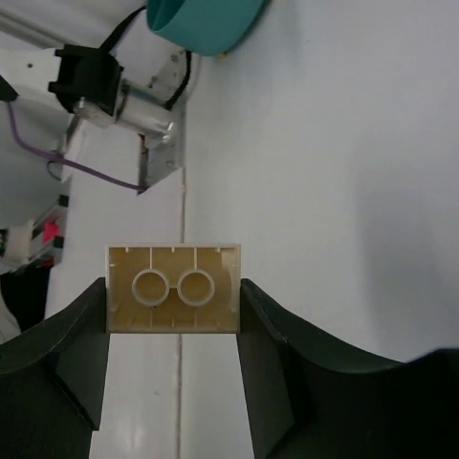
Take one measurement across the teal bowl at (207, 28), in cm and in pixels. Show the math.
Actual span ~ 12.0 cm
Edges: (149, 27), (250, 27)
Span in the image = 250 - 149 = 101 px
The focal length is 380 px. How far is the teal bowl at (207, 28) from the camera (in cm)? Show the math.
Depth = focal length * actual span / span in the image = 380 * 12.0 / 101 = 45.1 cm
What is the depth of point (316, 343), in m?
0.084
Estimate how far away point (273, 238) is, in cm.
34.8
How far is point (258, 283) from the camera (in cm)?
35.5
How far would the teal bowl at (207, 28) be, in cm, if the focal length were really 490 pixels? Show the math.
Depth = focal length * actual span / span in the image = 490 * 12.0 / 101 = 58.2 cm
